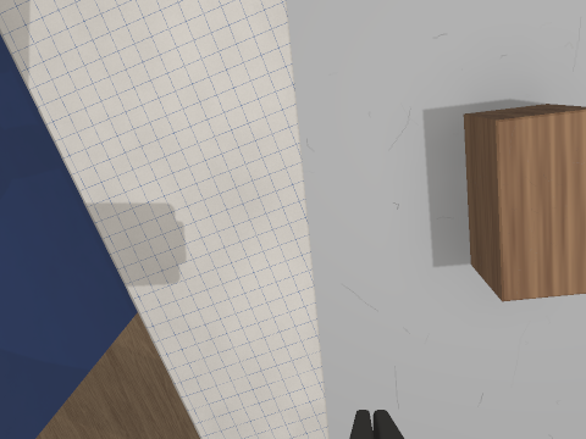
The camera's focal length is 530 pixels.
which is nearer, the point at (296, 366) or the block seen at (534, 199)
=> The block seen at (534, 199).
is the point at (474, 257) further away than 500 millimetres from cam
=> No.
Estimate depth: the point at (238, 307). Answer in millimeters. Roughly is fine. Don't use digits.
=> Two hundred seventy millimetres.
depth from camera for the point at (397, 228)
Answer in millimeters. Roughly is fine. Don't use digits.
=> Two hundred fifty-five millimetres.
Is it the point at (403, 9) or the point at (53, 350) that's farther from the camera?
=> The point at (53, 350).
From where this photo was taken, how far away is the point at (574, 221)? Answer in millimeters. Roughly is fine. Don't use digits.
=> Two hundred two millimetres.
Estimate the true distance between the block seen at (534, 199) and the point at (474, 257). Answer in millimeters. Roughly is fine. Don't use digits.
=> Fifty-four millimetres.
